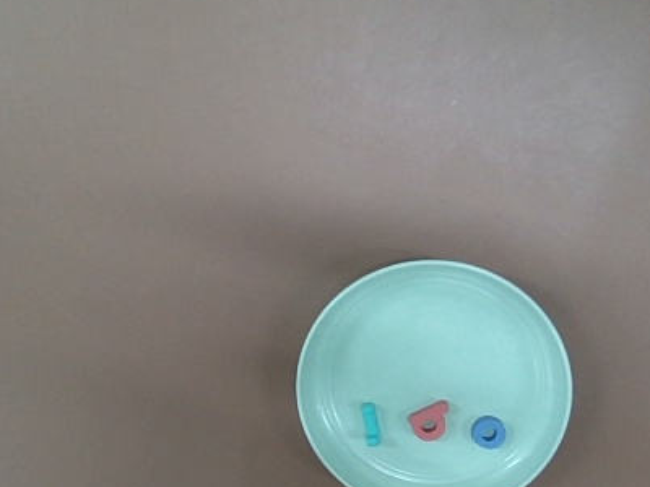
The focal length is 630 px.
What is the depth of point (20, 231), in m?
0.488
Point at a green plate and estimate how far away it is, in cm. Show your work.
Pixel: (416, 336)
Edge pixels: (296, 387), (571, 387)
Apparent size = 571 - 296 = 275 px
True size ≈ 19.8 cm
Depth = focal length × true size / apparent size = 630 × 19.8 / 275 = 45.4 cm
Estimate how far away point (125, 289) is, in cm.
49.0
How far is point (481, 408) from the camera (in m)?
0.478
